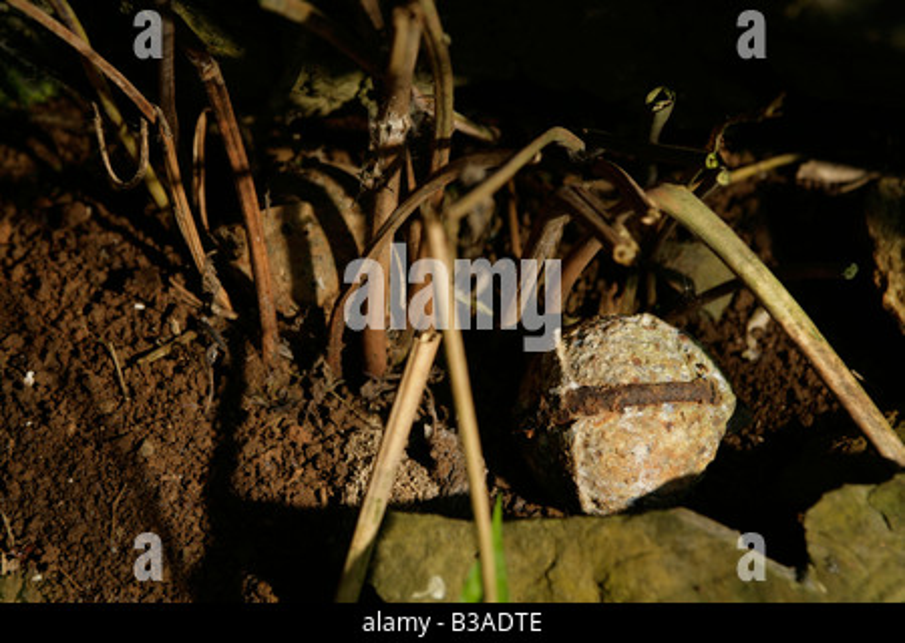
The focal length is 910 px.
distance from camera to the thin twig at <465, 410> ... 10.6 inches.
distance the spot at pixel <598, 400> to the thin twig at <465, 410> ... 3.5 inches.
true distance the spot at pixel <537, 437> to the spot at pixel <117, 503> ... 6.6 inches.
the spot at pixel <537, 437> depth (from camera) ... 14.2 inches.
the spot at pixel <598, 400> camera distance ... 13.5 inches.
the spot at pixel <117, 503> distance from viewpoint ... 14.3 inches.
distance from camera to the spot at pixel <139, 431> ... 14.8 inches.
